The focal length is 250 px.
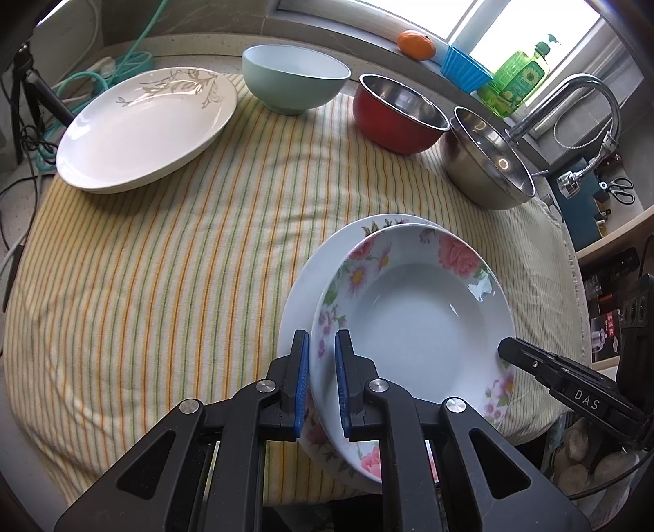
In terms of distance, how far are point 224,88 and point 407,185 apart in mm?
207

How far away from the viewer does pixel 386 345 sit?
0.518 feet

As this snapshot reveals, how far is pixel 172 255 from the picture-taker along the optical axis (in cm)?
14.7

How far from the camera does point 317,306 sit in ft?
0.403

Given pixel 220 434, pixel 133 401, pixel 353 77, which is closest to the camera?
pixel 220 434

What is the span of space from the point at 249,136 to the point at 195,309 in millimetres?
156

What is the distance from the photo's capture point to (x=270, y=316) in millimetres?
154

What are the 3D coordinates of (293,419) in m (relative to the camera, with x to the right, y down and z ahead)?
(-0.009, 0.045, 0.068)

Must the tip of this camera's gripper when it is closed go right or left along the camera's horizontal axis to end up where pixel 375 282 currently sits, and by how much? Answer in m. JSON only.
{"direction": "right", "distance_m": 0.034}

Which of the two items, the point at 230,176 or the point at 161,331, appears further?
the point at 230,176

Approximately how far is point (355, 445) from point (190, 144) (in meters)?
0.252

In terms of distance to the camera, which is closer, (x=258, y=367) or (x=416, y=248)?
(x=258, y=367)

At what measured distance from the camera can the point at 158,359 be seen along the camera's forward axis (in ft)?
0.404

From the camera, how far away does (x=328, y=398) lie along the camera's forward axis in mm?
114

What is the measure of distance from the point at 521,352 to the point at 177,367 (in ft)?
0.785

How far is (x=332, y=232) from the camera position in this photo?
0.624 feet

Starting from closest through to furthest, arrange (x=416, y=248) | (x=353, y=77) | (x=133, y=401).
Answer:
(x=133, y=401) < (x=416, y=248) < (x=353, y=77)

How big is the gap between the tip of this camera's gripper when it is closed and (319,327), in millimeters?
12

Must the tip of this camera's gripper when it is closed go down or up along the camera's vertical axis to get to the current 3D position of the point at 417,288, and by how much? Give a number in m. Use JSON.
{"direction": "up", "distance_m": 0.023}

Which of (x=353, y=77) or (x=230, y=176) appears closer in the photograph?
(x=230, y=176)

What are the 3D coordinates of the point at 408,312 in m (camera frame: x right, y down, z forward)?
(0.061, 0.029, 0.170)

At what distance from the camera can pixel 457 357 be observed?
17.2 centimetres

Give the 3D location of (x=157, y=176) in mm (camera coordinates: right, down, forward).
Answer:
(-114, -65, 137)

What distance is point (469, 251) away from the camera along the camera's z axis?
0.569 ft

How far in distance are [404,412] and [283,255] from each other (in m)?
0.130

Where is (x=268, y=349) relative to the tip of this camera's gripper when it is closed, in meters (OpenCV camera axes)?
(-0.033, 0.013, 0.016)

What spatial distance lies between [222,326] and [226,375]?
30 mm
